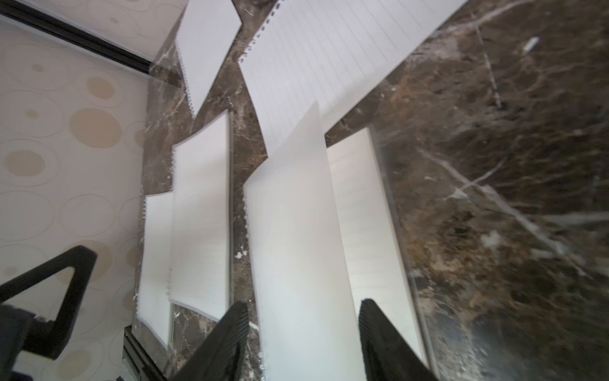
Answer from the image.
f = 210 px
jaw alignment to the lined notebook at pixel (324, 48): 0.7 in right; 4.3 in up.
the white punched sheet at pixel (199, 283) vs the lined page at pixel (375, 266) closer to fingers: The lined page.
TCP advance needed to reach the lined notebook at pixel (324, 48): 6.7 in.
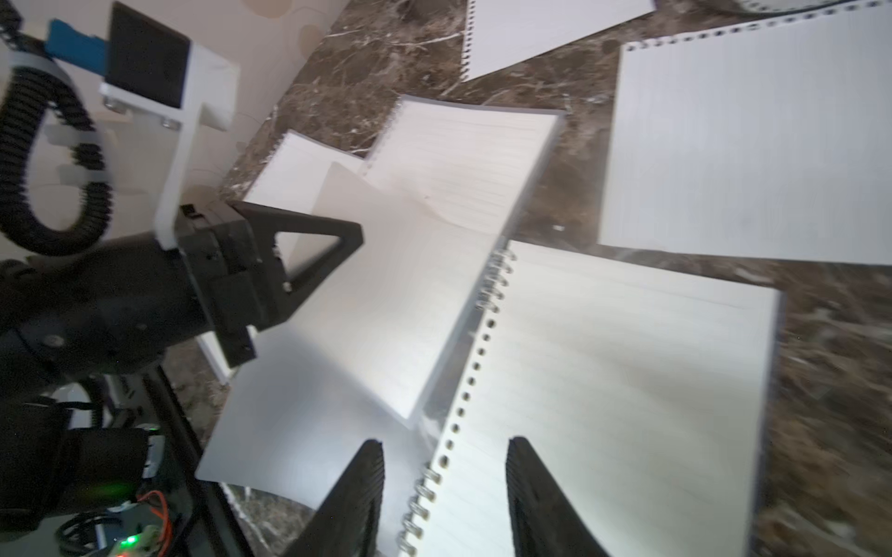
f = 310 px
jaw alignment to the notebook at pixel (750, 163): 7.4 in right; 2.4 in up.
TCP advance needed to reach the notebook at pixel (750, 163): 5.5 in.
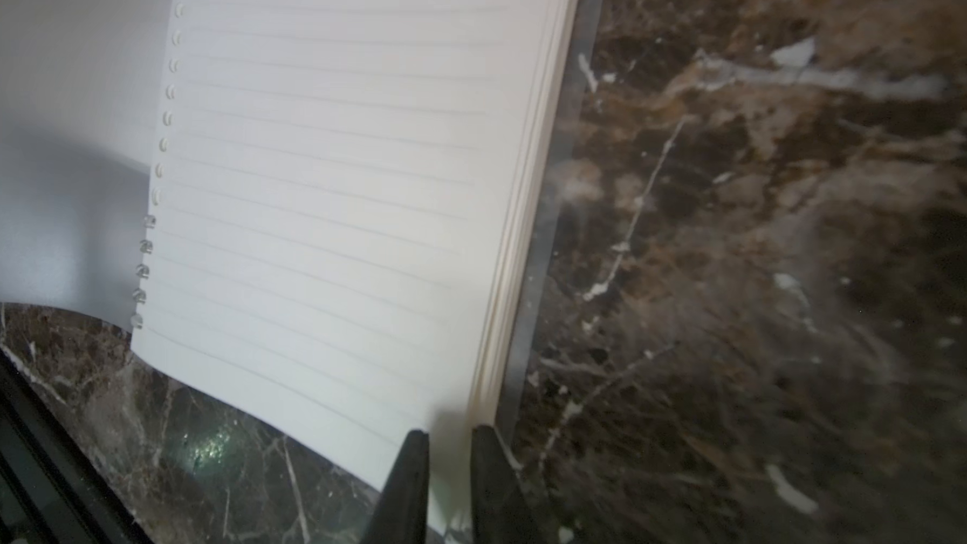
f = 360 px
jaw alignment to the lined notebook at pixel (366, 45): 1.1 in left; 3.5 in up.
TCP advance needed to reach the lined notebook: 2.6 in.
